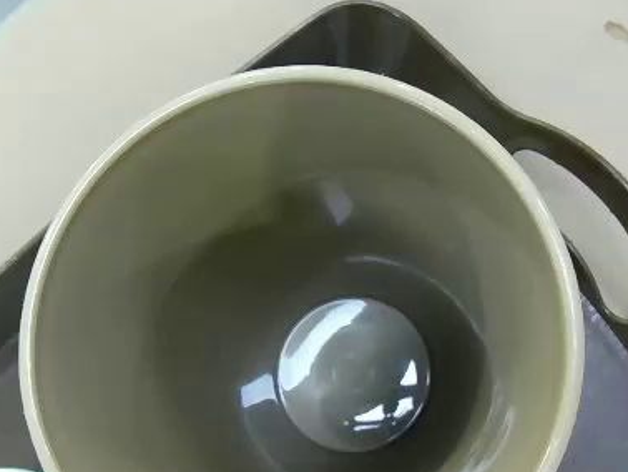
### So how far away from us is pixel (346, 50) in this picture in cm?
26.8 centimeters

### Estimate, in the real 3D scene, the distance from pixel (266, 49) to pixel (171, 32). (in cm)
5.4 centimeters

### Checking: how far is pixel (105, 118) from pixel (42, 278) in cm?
19.9 centimeters

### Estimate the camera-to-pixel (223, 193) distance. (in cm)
11.6 centimeters

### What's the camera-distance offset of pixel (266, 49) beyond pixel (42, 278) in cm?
17.3 centimeters

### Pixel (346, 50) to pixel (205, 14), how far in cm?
7.3 centimeters

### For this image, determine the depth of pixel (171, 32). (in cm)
27.8 centimeters

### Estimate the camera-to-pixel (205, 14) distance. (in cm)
28.0 centimeters

